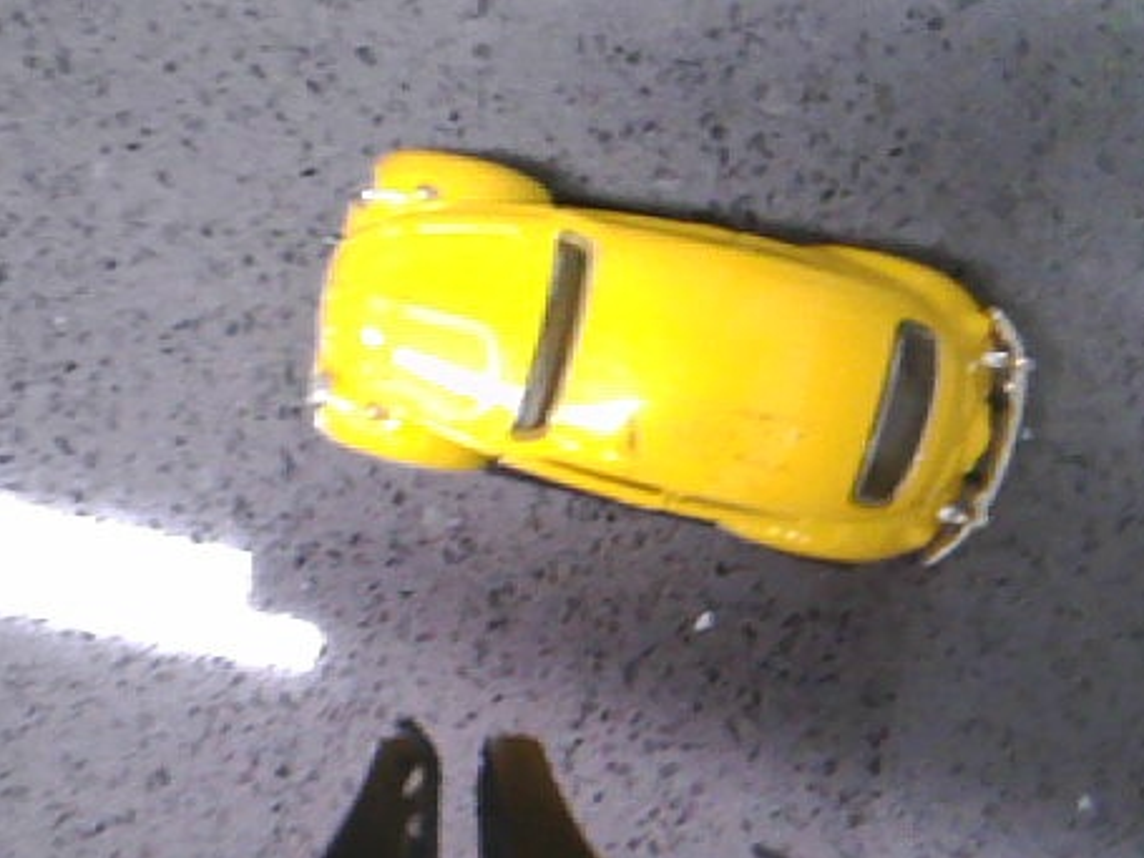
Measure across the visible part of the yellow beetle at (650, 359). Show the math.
Actual size ≈ 11.1 cm
Endpoints: (325, 284), (1011, 443)
Size in the image = √((1011 − 325)² + (443 − 284)²) = 704 px
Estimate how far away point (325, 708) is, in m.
0.22
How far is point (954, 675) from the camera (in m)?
0.21
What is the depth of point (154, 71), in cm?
21.3
